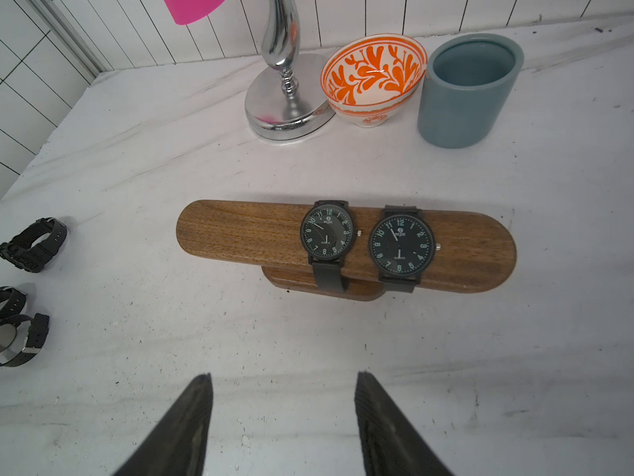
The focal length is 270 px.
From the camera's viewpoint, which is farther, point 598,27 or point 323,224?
point 598,27

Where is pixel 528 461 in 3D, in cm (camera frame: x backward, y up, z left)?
(-20.0, -14.0, -14.0)

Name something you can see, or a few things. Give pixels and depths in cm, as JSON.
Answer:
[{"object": "stand", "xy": [240, 235], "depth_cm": 21.8}]

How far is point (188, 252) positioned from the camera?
0.227m

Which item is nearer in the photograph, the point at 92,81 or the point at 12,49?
the point at 12,49

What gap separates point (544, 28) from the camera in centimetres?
37.8

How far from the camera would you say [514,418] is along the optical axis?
0.211 m

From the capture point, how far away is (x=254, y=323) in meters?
0.268

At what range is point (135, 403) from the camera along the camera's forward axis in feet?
0.817

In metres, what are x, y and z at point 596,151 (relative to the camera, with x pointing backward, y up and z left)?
(-0.293, 0.076, -0.262)

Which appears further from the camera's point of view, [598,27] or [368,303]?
[598,27]

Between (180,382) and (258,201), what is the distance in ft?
0.681

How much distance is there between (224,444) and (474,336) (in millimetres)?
228

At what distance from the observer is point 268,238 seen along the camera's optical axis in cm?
21.2

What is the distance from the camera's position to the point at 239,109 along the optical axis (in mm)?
425

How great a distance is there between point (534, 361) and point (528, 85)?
0.939ft

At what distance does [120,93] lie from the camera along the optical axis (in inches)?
20.94

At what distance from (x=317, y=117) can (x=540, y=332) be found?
30.8 centimetres
